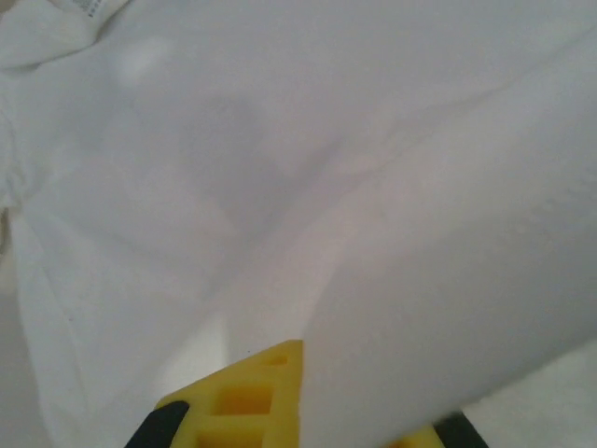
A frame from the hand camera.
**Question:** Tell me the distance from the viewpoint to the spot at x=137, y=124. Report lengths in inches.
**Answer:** roughly 10.3in

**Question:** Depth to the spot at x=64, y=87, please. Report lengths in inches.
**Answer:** roughly 12.7in

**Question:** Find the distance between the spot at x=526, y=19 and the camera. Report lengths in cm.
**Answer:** roughly 16.1cm

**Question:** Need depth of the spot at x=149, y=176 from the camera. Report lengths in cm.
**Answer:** roughly 24.1cm

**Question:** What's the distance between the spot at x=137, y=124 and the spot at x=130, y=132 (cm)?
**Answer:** roughly 0.8cm

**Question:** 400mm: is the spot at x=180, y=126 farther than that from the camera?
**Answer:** no

